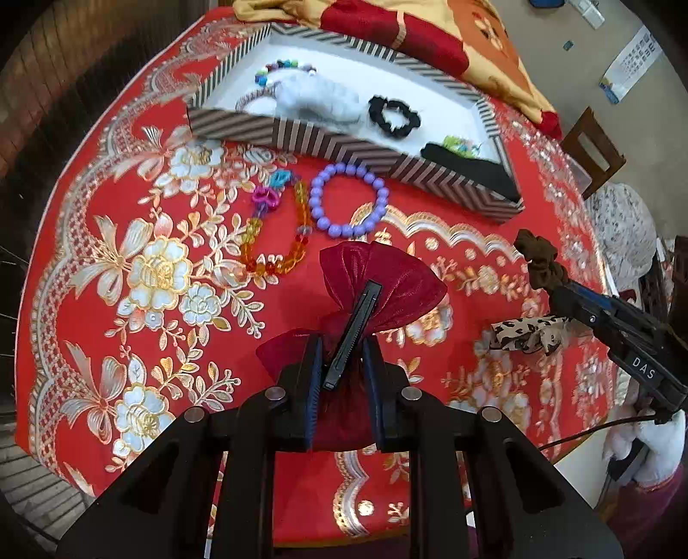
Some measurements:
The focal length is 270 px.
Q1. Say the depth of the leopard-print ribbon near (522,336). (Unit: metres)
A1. 0.150 m.

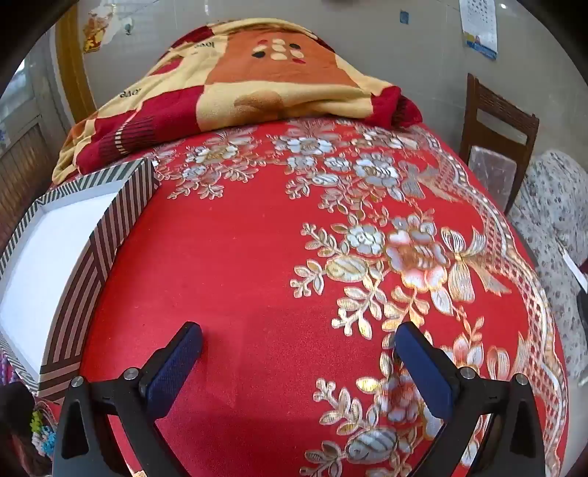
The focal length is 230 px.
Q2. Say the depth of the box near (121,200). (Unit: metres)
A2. 0.142 m.

